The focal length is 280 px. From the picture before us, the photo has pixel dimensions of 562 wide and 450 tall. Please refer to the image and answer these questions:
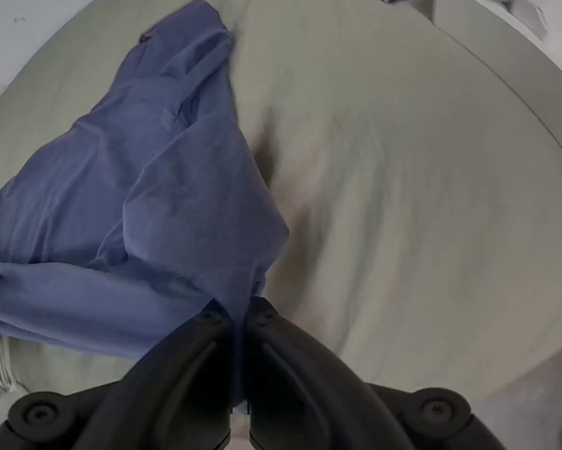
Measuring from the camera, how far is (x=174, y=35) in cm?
29.7

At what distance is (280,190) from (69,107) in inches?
18.05

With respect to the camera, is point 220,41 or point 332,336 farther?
point 220,41

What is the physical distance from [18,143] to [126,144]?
0.478 m

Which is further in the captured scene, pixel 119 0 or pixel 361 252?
pixel 119 0

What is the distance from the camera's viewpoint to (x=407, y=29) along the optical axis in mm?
237

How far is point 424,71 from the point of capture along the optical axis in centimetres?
22.3

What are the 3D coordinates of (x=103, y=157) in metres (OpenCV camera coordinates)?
(-0.222, -0.081, 0.292)

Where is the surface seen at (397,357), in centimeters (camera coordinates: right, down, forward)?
(8.8, 9.8, 18.3)

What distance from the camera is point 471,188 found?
0.193 meters

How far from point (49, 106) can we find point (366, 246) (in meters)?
0.660

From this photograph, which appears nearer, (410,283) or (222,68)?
(410,283)

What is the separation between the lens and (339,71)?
24.7 centimetres

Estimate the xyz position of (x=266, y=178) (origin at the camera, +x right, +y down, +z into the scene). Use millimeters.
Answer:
(-12, -41, 243)

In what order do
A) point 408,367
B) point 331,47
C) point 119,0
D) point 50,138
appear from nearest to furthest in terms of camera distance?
point 408,367
point 331,47
point 50,138
point 119,0

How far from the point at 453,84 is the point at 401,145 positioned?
3.62 inches

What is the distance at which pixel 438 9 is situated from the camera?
0.209 meters

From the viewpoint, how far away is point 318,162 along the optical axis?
0.233 m

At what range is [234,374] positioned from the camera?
93 millimetres

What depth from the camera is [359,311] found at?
0.649 feet

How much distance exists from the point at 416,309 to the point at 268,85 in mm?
249

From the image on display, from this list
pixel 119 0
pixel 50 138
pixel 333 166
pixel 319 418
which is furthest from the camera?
pixel 119 0

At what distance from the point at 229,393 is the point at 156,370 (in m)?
0.039
